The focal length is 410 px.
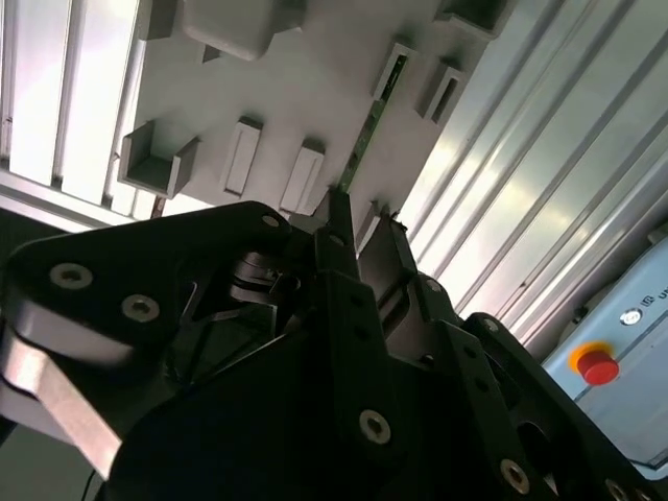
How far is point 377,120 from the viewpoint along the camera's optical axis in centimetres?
28.6

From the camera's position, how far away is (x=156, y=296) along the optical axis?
0.072 metres

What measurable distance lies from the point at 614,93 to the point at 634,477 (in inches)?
11.47

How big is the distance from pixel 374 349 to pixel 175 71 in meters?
0.266

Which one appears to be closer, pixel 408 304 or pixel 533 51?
pixel 408 304

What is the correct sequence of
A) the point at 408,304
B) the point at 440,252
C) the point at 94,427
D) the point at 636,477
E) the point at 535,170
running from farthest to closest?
the point at 440,252 > the point at 535,170 > the point at 408,304 > the point at 636,477 > the point at 94,427

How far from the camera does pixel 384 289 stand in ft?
0.426

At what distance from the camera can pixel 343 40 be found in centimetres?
26.6

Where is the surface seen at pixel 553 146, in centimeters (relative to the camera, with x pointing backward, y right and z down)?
(-30.7, 16.6, -7.6)

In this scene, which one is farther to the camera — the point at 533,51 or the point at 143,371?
the point at 533,51

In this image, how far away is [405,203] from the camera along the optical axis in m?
0.332

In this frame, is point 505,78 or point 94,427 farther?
point 505,78

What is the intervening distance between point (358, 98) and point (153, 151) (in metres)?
0.156

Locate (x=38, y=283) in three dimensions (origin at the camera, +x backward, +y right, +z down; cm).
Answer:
(-6.5, -4.6, 0.6)

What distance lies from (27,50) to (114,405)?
31.8 centimetres

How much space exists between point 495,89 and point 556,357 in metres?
0.238

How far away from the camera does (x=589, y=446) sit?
84 mm

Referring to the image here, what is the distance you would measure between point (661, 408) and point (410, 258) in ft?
1.418

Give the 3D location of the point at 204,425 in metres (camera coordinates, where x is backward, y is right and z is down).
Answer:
(-0.060, -0.019, 0.026)

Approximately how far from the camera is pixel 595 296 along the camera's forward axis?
36.0 centimetres

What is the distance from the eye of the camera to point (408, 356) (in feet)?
0.347

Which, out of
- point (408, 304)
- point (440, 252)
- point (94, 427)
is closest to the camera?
point (94, 427)

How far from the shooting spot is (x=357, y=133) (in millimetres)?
296
